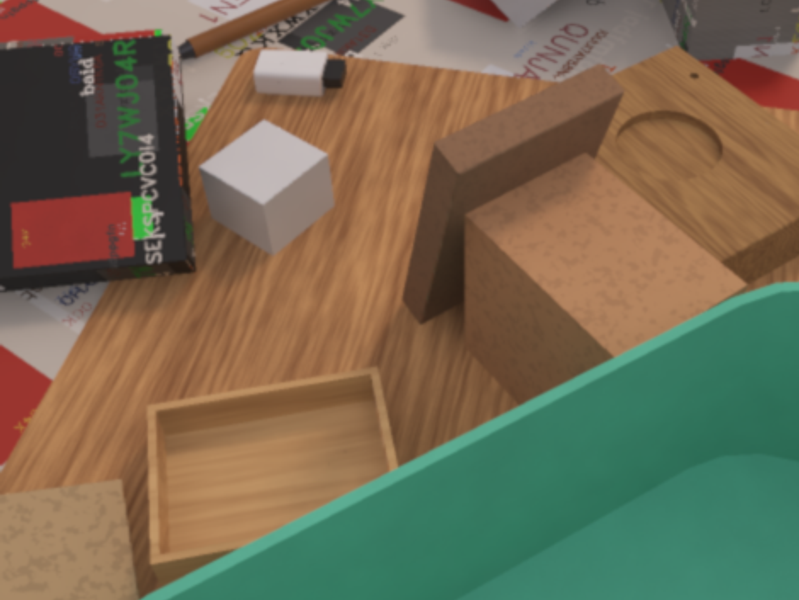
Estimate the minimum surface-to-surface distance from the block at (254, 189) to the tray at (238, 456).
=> About 0.077 meters
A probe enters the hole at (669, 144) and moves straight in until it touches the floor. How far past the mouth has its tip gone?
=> About 0.005 meters
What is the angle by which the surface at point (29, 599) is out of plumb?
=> About 75 deg
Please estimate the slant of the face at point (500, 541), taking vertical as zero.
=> About 0 deg
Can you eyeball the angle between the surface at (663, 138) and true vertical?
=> About 90 deg
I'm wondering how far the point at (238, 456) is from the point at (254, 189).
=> About 0.107 meters
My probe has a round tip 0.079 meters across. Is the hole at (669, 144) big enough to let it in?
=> No
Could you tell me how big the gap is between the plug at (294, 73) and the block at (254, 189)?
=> About 0.051 meters
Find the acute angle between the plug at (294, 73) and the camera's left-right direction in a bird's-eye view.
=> About 7 deg
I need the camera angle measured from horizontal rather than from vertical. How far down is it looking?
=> About 49 deg
